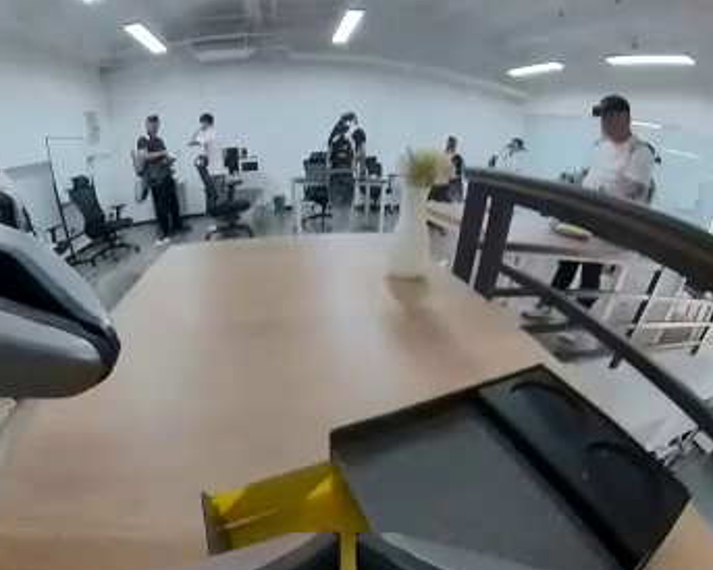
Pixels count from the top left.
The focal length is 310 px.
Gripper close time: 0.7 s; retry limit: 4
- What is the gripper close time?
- 0.7 s
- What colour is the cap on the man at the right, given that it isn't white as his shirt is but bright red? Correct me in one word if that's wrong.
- Black
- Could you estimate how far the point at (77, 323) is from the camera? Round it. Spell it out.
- Four inches.
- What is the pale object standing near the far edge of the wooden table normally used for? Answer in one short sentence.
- It is a vase, normally used for holding flowers.
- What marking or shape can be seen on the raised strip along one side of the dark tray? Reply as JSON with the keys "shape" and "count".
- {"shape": "round recess", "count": 2}
